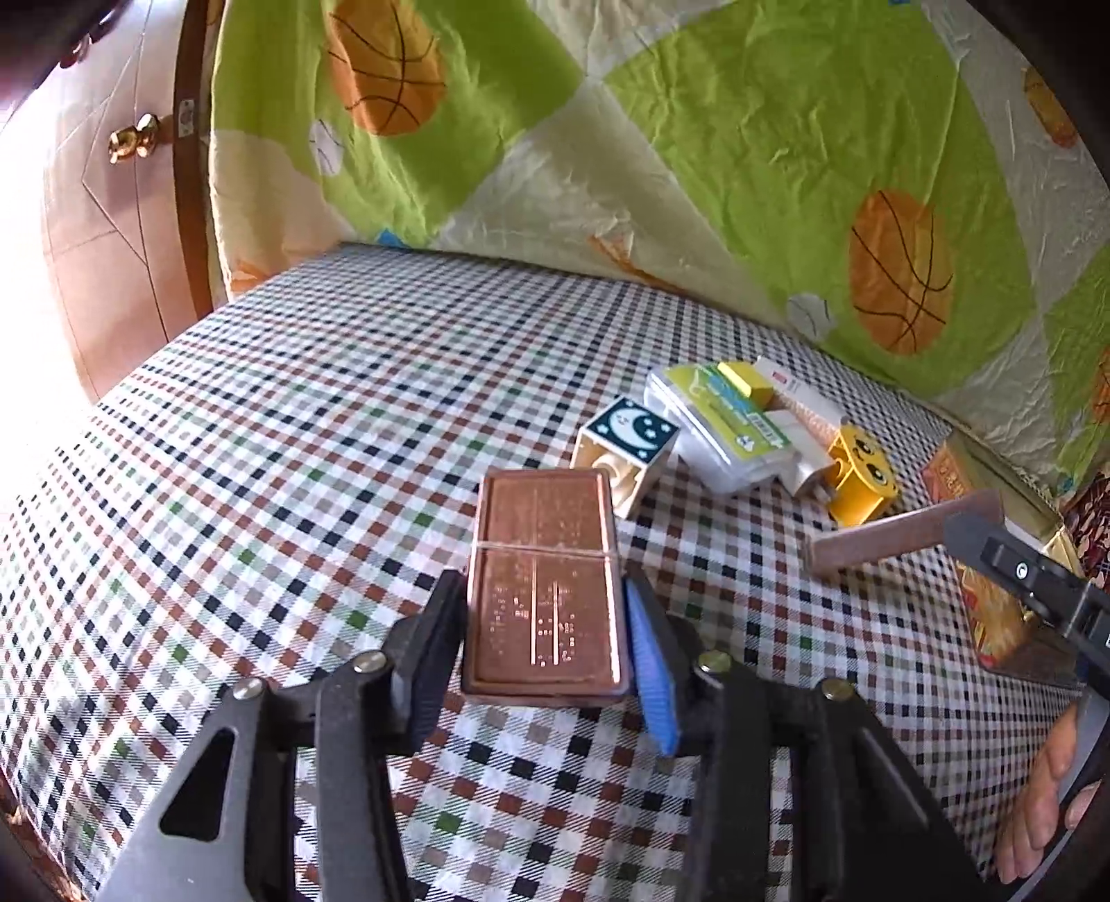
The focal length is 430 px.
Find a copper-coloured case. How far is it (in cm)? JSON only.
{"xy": [545, 631], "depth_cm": 10.1}
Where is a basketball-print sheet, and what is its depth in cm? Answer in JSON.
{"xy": [533, 120], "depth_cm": 26.7}
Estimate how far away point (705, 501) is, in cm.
19.1
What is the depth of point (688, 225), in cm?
31.8
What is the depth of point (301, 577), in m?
0.133
